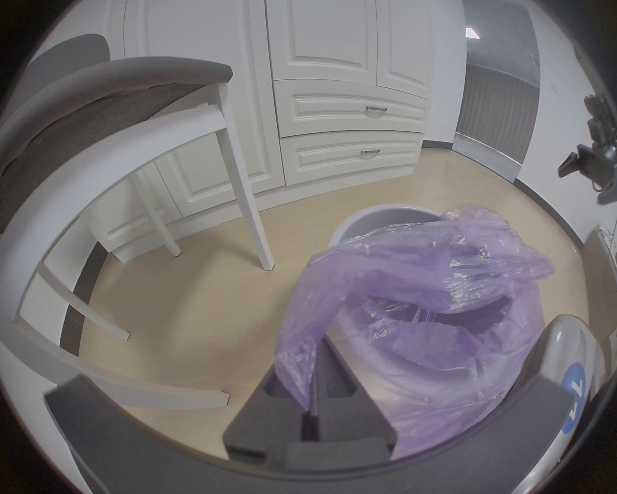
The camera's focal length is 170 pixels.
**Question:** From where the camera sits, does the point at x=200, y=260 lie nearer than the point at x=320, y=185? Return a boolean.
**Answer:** true

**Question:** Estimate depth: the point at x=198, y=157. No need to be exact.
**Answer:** 41 cm

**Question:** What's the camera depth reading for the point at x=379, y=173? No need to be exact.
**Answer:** 77 cm

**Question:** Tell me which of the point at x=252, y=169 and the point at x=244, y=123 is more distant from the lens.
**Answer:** the point at x=252, y=169

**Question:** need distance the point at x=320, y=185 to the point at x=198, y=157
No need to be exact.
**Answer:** 48 cm

